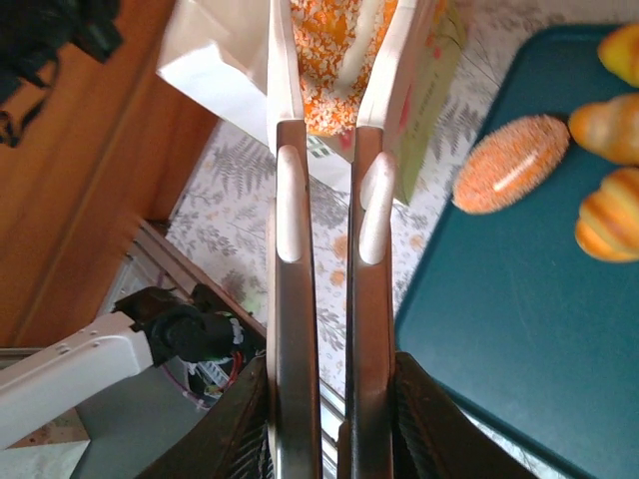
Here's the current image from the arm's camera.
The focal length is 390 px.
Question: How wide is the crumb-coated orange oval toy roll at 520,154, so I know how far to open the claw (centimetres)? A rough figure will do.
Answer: 6 cm

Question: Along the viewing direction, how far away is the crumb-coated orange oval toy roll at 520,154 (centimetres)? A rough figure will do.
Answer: 33 cm

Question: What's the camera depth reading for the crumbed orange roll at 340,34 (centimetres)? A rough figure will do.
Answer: 13 cm

